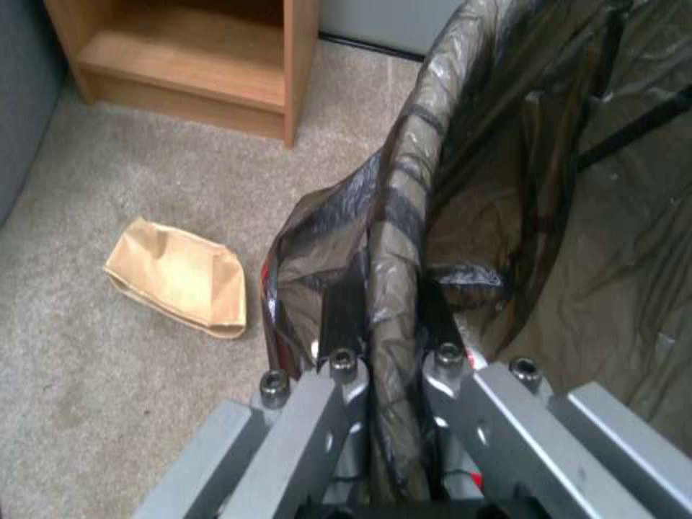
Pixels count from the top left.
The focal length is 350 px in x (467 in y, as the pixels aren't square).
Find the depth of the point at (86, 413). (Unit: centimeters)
The z-distance from the camera to the point at (86, 413) is 41.5 centimeters.
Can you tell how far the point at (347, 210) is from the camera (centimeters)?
The depth of the point at (347, 210) is 18.8 centimeters.
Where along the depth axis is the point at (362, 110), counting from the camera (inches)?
Along the camera's viewing axis, the point at (362, 110) is 29.1 inches out.
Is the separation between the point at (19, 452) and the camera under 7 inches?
No
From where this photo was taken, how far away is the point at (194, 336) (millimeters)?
The point at (194, 336) lies at roughly 476 millimeters from the camera.
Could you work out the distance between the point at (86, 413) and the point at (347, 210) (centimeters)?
A string stretched from the point at (86, 413) to the point at (347, 210) would measure 41.2 centimeters.
